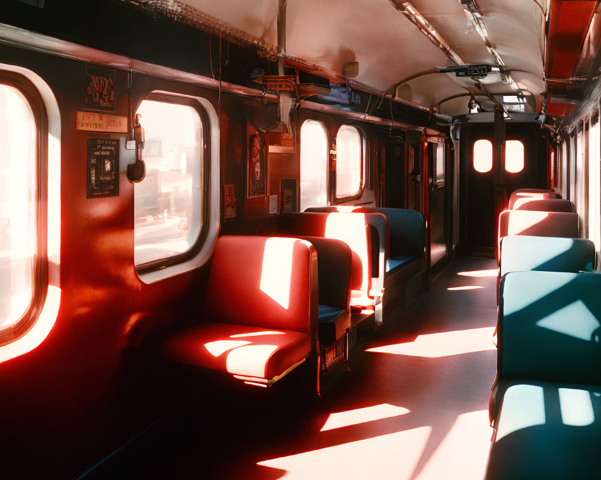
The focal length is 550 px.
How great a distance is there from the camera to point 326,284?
12.5 ft

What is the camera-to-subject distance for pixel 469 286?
7172 millimetres

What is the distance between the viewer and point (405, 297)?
591 centimetres

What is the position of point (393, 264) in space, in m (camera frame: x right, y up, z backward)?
(0.92, -0.25, -5.43)

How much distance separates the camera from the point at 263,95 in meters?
3.99

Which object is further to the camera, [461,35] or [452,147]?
[452,147]

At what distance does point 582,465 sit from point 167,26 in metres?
2.73

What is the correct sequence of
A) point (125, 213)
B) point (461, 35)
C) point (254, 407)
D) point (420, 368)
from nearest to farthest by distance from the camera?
point (125, 213) < point (254, 407) < point (420, 368) < point (461, 35)

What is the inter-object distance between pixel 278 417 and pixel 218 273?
3.09 ft

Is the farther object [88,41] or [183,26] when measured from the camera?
[183,26]

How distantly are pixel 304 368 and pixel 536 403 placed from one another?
5.32 ft

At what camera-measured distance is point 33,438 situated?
7.38ft

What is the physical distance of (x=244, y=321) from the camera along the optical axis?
3271 mm

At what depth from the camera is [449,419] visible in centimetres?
323

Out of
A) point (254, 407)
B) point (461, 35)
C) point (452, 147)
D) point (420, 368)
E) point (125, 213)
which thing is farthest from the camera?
point (452, 147)

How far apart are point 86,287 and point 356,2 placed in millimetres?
3022

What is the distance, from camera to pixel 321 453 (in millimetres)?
2859

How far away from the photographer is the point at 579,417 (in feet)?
6.21

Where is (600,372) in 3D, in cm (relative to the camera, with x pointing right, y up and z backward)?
(123, -54, -226)

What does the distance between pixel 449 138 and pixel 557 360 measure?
749 centimetres

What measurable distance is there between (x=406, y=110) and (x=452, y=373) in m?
4.04

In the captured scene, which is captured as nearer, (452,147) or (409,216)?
(409,216)

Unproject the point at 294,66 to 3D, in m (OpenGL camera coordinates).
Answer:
(-0.05, 1.24, -3.95)
